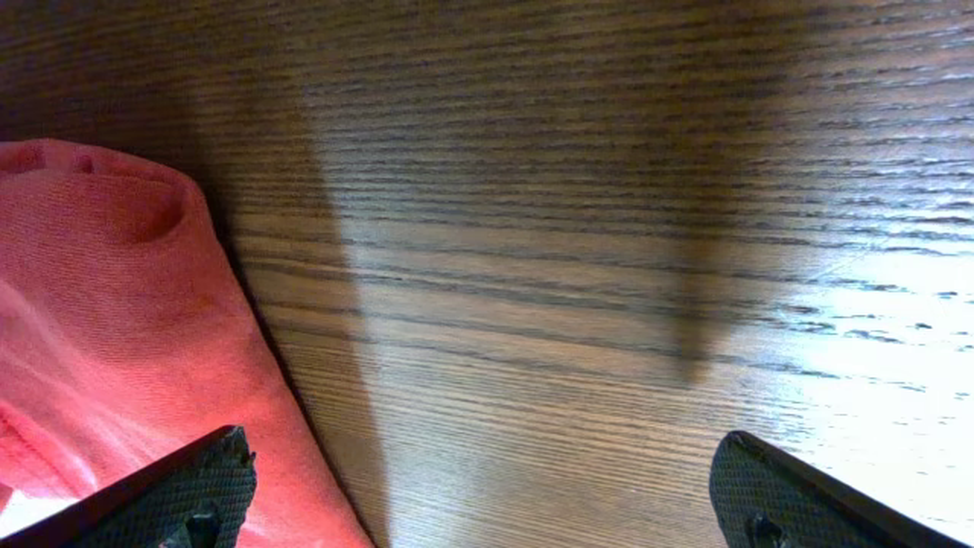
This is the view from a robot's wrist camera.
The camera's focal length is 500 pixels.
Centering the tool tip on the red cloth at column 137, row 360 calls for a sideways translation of 0.091 metres left.
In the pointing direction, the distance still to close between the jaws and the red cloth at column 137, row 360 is 0.036 metres.
